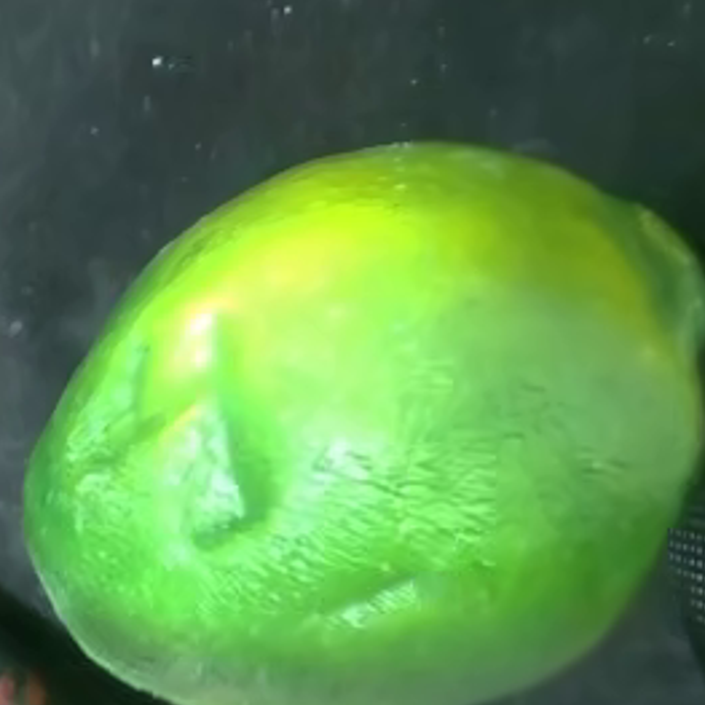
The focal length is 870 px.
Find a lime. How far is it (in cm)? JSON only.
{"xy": [373, 438], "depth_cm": 7.5}
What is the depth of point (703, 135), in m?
0.11
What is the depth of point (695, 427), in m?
0.08
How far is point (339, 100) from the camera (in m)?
0.12
